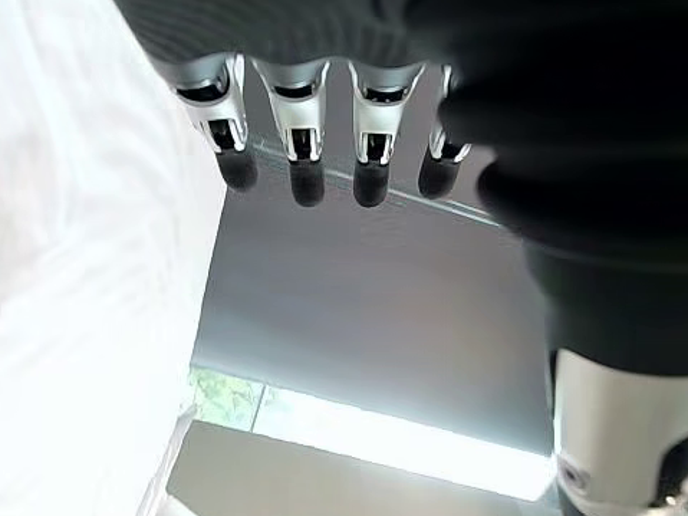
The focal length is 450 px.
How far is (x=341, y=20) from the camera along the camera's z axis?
0.243ft

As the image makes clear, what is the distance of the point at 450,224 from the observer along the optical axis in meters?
1.67

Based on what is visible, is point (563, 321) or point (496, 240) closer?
point (563, 321)

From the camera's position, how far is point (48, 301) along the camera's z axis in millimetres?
389

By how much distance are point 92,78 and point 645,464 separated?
1.370ft

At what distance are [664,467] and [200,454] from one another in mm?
1839

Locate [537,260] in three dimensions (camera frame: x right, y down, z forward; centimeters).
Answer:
(3.0, 0.0, 6.9)

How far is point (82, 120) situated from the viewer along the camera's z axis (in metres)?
0.37

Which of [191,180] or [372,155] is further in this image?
[191,180]

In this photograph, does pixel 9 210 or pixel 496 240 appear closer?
pixel 9 210

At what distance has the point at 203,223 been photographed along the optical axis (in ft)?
2.79

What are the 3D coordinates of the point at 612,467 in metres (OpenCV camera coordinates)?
(0.049, 0.039, 0.077)

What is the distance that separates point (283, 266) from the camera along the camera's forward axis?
177.6cm

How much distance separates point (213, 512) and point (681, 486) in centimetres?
171.6

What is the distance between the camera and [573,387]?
7.8cm

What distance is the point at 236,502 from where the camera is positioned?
154.0 cm

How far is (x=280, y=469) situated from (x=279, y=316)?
1.966 feet
